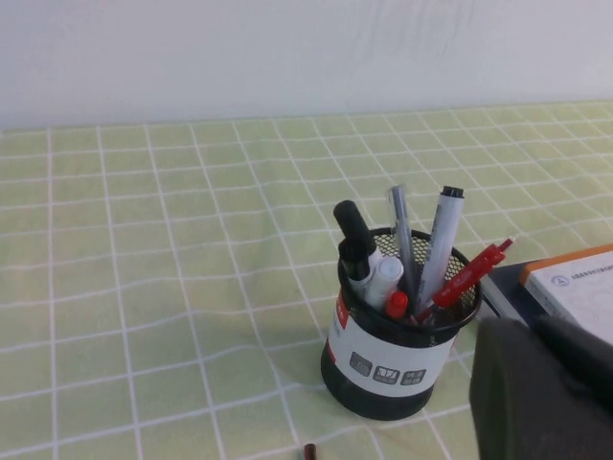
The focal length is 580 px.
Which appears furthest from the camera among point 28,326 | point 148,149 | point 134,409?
point 148,149

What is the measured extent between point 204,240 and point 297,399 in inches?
7.02

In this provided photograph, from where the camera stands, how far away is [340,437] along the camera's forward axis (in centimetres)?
38.3

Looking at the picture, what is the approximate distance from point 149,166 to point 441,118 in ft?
1.211

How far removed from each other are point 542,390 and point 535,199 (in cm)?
58.1

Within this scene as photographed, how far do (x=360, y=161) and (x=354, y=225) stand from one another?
30.3 centimetres

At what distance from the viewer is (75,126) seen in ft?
2.068

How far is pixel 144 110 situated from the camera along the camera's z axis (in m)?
0.649

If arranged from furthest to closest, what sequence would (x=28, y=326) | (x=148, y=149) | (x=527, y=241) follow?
(x=148, y=149), (x=527, y=241), (x=28, y=326)

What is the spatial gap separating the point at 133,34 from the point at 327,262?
0.307m

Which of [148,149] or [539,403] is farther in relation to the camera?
[148,149]

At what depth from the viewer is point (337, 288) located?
0.489m

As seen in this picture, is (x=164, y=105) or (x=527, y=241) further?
(x=164, y=105)

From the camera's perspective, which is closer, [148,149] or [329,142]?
[148,149]

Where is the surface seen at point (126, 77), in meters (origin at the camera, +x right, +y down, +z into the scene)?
(-0.184, -0.170, 0.618)

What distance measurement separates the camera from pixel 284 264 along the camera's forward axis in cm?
50.5

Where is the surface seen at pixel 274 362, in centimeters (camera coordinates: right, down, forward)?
(-1.9, 9.1, 42.3)

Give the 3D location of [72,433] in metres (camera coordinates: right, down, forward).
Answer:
(-0.143, 0.123, 0.366)

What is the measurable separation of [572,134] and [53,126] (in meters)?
0.618

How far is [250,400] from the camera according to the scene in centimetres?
39.7

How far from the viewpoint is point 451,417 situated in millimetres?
405

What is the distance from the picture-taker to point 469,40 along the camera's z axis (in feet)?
2.339

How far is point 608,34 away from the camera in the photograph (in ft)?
2.522
